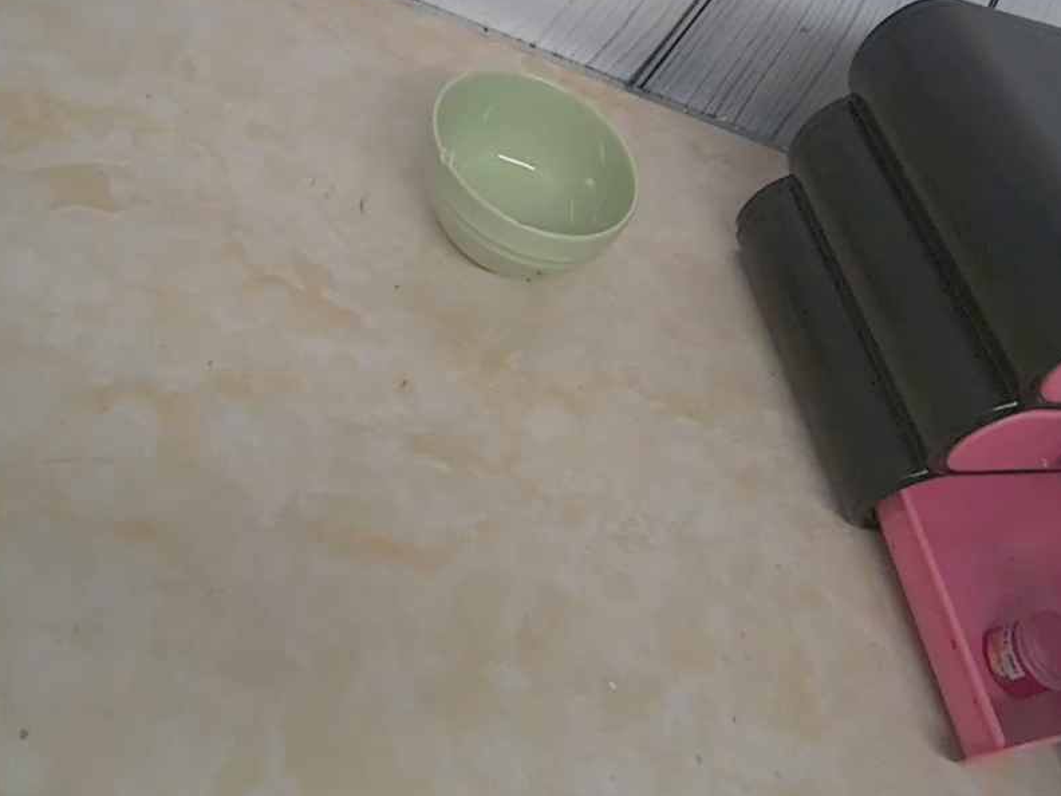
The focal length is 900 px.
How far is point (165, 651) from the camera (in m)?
0.318
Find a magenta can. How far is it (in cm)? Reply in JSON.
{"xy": [1030, 651], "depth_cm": 42.9}
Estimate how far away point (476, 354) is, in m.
0.442
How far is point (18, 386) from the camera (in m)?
0.350
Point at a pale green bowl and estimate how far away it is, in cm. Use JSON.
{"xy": [531, 188], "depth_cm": 49.6}
